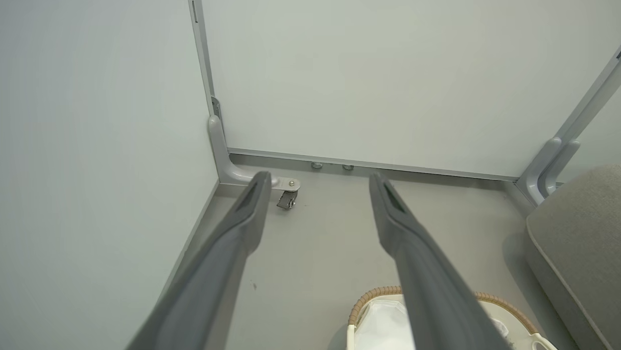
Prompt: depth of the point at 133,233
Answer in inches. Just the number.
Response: 12.7

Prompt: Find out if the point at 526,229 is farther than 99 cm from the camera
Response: no

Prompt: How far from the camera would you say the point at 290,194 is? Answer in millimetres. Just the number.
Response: 638

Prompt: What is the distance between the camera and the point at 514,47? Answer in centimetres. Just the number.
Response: 50.8

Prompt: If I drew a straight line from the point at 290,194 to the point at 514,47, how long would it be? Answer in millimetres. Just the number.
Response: 618

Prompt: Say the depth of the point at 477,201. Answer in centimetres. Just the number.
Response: 75.9

